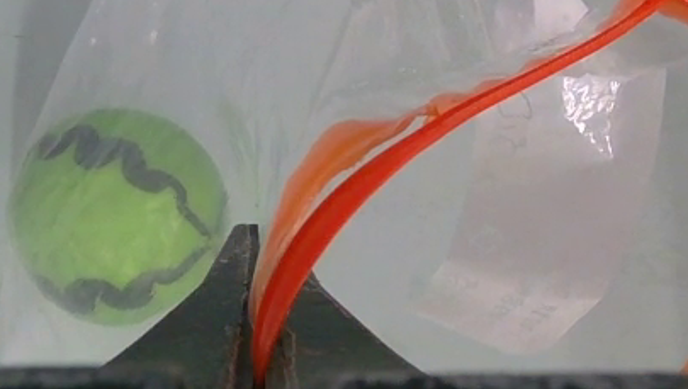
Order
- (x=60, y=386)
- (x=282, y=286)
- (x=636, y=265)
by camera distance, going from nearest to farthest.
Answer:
(x=60, y=386) → (x=282, y=286) → (x=636, y=265)

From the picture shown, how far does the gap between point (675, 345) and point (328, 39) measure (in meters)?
0.289

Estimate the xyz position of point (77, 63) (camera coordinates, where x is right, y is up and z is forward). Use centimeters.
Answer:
(-12.6, 6.1, 33.1)

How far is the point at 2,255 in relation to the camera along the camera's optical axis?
0.315 m

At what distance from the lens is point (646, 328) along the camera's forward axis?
1.534 ft

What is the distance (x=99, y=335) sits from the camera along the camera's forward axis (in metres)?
0.321

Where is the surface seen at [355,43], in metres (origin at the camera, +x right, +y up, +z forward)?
(0.005, 0.081, 0.389)

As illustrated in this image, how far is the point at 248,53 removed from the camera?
1.188ft

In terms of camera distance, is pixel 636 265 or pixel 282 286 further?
pixel 636 265

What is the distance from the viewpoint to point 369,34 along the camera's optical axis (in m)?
0.394

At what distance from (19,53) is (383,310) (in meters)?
0.222

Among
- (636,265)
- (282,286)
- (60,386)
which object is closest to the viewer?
(60,386)

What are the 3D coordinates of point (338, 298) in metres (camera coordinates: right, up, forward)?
(-0.004, -0.053, 0.381)

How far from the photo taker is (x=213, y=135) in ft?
1.166

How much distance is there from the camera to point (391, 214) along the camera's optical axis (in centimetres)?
39.5

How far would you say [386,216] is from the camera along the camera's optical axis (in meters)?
0.394

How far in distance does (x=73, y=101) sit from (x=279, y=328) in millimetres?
267

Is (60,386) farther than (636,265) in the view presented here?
No

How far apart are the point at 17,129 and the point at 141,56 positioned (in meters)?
0.067

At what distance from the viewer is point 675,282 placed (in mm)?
479

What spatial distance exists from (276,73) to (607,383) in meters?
0.343

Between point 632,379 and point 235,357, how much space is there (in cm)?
5.6
